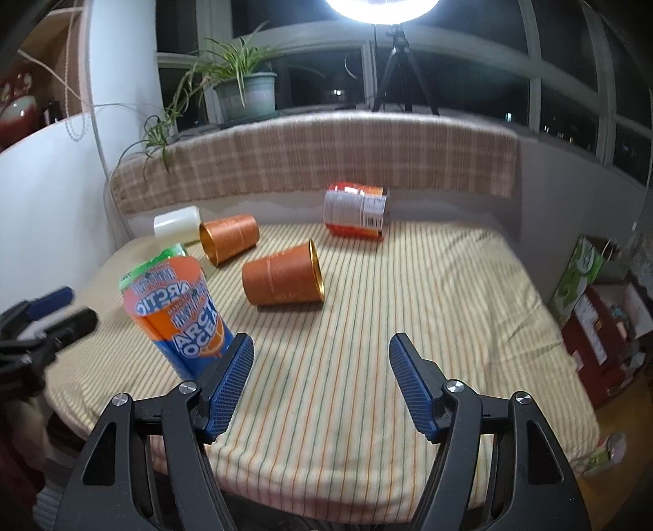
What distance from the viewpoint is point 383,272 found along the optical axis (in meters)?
0.330

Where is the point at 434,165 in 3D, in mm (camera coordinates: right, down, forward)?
(194, -182, 376)

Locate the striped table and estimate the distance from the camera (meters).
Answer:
[408, 311], 0.271 meters

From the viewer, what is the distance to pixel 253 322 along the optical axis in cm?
27.8

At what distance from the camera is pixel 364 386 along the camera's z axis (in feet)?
0.674

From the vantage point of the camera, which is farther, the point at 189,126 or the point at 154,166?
the point at 189,126

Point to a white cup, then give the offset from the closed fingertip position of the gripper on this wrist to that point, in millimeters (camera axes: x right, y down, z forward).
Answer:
[176,223], offset (-274, -127, 281)

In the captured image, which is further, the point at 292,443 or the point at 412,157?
the point at 412,157

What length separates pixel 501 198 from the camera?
1.273 ft

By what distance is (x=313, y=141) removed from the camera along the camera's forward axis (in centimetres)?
38.3

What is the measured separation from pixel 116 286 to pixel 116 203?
0.297 metres

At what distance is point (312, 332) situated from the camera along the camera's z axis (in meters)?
0.260

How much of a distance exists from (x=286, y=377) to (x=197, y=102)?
4.036 feet

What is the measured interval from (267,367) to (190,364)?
8.7cm

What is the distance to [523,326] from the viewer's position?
0.221 meters

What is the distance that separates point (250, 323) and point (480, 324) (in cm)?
26.3

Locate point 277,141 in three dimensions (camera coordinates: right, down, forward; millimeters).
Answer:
(-77, -224, 388)

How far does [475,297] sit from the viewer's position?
26.9 cm
